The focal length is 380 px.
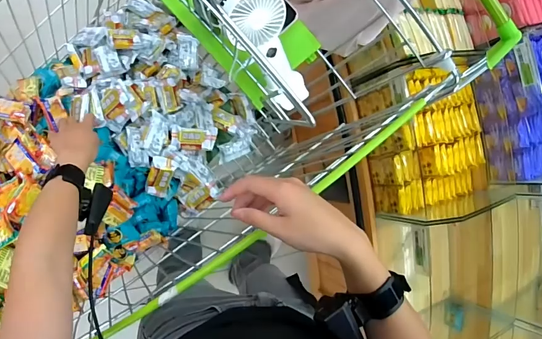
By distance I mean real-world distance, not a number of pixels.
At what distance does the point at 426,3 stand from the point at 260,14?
1.555 ft

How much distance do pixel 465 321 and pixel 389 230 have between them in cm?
35.0

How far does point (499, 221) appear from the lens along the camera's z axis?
0.743m

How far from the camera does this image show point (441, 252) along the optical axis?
905 millimetres

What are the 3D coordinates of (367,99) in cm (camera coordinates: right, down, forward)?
(21.0, -14.6, 78.6)

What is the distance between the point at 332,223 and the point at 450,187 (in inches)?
22.14

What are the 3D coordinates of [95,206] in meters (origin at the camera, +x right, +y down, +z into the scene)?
(-0.223, 0.048, 0.448)

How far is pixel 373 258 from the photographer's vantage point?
1.150 ft

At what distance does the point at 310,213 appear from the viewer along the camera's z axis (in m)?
0.354

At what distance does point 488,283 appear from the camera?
0.780 meters

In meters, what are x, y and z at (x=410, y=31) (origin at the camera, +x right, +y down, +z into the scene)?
(0.276, -0.255, 0.658)

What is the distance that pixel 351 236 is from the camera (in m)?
0.350

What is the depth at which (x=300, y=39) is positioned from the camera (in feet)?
1.973

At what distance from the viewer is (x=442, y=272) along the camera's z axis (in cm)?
90.0

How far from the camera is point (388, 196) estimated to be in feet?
2.555
